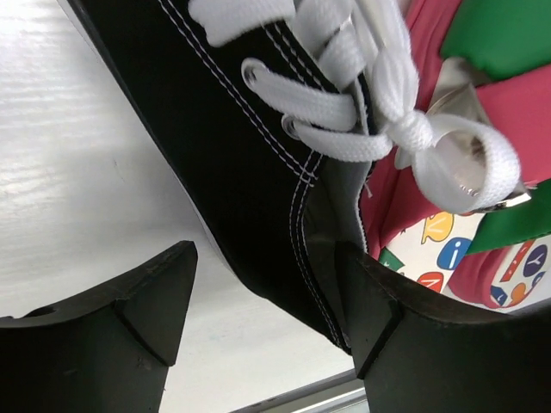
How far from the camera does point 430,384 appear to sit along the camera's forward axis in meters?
0.063

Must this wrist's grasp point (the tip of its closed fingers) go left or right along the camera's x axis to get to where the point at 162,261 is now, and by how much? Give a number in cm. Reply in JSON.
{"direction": "left", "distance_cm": 3.4}

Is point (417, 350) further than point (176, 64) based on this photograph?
No

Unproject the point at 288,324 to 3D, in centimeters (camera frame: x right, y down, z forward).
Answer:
(0.7, 7.5, 22.2)

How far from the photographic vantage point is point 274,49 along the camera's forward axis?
0.269ft

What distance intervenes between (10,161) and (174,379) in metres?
0.151

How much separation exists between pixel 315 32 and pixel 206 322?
167mm

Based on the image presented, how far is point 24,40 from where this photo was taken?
11.6cm

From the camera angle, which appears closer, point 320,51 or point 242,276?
point 320,51

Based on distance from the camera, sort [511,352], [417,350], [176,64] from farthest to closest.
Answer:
[176,64], [417,350], [511,352]

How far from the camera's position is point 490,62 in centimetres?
13.6

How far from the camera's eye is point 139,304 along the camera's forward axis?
8.9 centimetres

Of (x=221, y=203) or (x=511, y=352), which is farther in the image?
(x=221, y=203)

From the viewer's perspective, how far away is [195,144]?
0.380 ft

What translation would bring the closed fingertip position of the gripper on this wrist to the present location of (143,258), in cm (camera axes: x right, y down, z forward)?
(-6.1, 0.7, 1.6)

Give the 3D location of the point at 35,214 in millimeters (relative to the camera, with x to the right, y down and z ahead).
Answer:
(-101, 1, 140)

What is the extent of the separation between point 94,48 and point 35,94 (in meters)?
0.028

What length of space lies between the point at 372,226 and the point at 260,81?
107 millimetres

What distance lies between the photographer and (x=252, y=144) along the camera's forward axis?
0.107 meters

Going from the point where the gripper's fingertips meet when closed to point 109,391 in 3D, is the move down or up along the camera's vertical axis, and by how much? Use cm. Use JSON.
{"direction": "down", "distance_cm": 2.5}

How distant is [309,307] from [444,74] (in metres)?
0.118

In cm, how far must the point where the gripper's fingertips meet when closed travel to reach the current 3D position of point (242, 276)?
1.9

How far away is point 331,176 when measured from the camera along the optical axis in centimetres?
11.6

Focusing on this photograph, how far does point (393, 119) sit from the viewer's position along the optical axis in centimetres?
8.2

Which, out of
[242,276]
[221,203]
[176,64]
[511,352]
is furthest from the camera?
[242,276]

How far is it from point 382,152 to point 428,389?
0.179 feet

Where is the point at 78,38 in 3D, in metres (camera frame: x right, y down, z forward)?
(-0.072, -0.063, 0.121)
